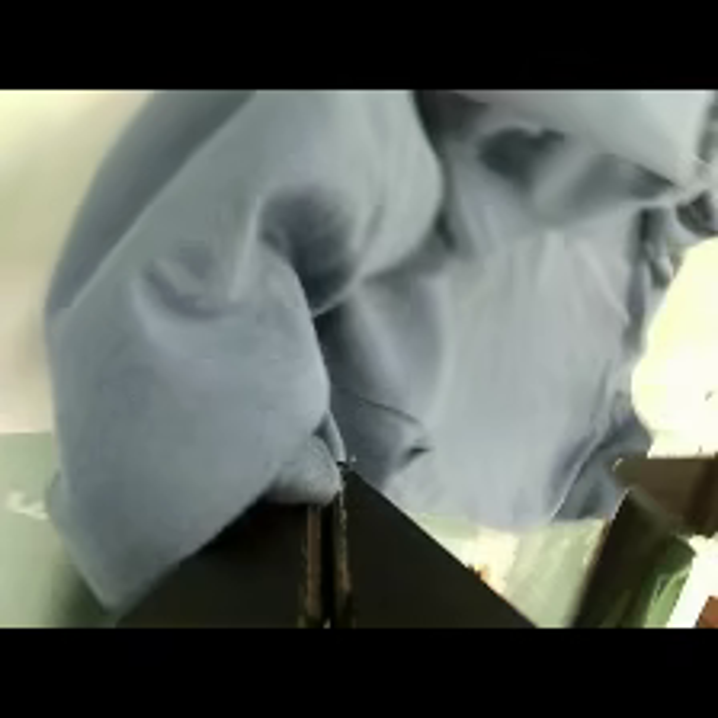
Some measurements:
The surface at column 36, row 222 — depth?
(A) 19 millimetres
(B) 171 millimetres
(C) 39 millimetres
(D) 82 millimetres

(B)

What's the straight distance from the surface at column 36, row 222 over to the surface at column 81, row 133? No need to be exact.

22 millimetres

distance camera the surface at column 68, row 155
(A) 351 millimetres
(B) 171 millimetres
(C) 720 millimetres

(B)

